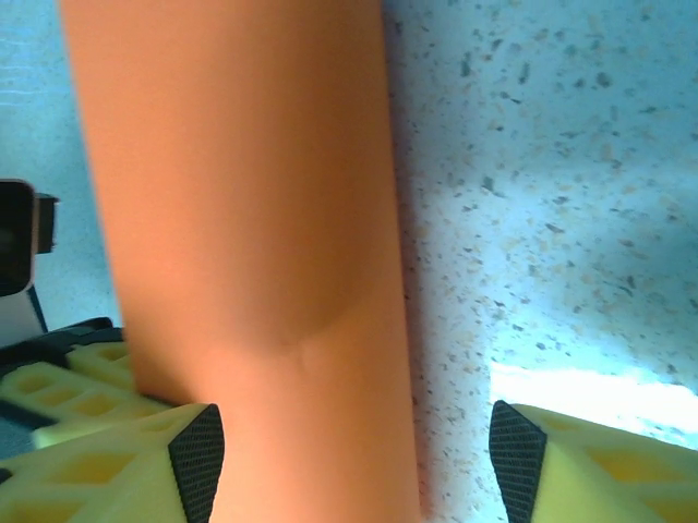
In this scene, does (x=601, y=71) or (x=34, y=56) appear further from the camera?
(x=34, y=56)

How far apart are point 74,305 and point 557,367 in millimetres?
531

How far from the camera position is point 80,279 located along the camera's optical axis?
441 millimetres

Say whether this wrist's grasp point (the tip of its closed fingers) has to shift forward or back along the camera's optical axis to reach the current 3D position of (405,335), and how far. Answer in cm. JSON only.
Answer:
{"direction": "forward", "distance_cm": 4.8}

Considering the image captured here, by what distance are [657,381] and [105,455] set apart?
0.118m

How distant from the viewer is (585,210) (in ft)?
0.337

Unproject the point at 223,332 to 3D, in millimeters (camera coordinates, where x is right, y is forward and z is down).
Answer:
(-33, 110, 17)

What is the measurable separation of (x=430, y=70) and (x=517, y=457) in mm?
101

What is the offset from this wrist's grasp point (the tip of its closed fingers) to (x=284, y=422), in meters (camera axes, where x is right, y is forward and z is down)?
(-0.019, 0.022, 0.008)

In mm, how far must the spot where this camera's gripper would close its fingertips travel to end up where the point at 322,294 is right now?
33

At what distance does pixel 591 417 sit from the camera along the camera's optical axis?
114mm

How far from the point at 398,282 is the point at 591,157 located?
0.062 metres

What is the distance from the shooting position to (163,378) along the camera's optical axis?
0.398 ft

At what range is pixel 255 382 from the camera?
11.2 centimetres

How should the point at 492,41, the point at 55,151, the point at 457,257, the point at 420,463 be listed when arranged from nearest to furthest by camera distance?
the point at 492,41 → the point at 457,257 → the point at 420,463 → the point at 55,151

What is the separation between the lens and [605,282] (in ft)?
0.340

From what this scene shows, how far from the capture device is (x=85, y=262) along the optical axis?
0.411 m

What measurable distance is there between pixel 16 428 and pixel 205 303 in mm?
58

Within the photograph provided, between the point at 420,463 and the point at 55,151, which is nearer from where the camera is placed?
the point at 420,463

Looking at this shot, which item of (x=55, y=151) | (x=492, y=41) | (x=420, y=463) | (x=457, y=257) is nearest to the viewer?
(x=492, y=41)

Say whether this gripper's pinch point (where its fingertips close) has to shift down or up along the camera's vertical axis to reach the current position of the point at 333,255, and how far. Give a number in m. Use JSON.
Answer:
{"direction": "up", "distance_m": 0.037}

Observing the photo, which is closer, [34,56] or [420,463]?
[420,463]

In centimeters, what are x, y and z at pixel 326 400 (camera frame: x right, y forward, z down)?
(-0.7, 11.6, 3.7)

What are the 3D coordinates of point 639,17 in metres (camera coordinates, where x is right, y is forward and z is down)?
(0.059, 0.087, -0.051)

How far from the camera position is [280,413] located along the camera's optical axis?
4.50 inches

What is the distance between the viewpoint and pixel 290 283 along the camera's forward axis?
0.350 ft

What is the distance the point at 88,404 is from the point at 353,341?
0.077m
